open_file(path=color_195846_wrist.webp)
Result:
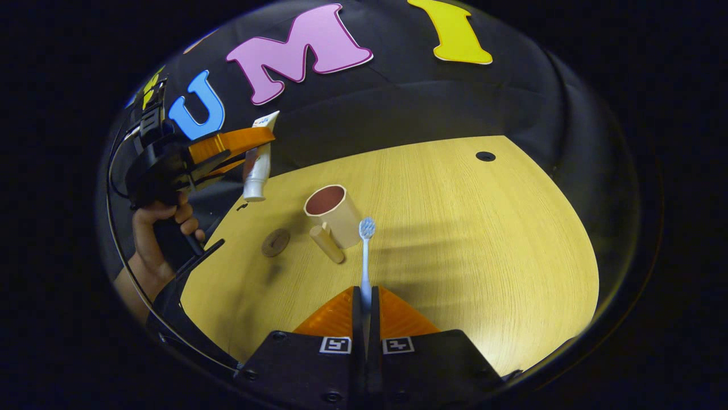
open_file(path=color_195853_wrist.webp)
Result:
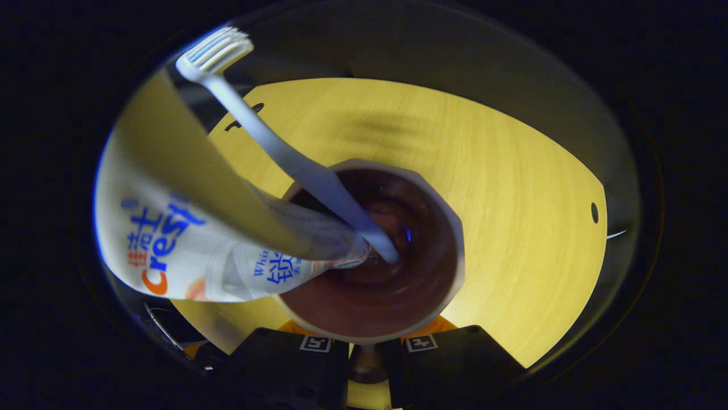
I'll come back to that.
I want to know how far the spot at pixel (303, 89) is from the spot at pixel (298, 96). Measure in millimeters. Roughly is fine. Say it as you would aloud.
Twenty-nine millimetres.

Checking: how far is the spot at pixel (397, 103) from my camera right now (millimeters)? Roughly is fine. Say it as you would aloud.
Two hundred fifty-eight millimetres.

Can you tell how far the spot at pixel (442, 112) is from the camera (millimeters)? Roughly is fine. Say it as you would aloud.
Two hundred forty-four millimetres.

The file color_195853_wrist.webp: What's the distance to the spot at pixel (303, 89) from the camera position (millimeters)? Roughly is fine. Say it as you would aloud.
Three hundred three millimetres.

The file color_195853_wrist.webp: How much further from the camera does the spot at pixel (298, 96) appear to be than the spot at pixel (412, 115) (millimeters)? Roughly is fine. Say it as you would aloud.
Fifty millimetres.

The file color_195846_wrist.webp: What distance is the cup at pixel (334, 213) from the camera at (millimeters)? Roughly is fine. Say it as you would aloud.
Two hundred seventy-three millimetres.

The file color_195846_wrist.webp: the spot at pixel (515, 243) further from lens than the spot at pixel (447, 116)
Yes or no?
No.

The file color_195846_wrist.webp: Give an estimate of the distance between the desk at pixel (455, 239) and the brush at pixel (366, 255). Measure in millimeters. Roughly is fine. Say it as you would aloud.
One hundred seventy-five millimetres.

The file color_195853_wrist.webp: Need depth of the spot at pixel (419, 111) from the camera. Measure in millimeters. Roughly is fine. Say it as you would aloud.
Two hundred forty-nine millimetres.

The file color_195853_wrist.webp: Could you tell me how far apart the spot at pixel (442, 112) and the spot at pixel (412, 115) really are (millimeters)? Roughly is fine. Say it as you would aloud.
Fifty-five millimetres.

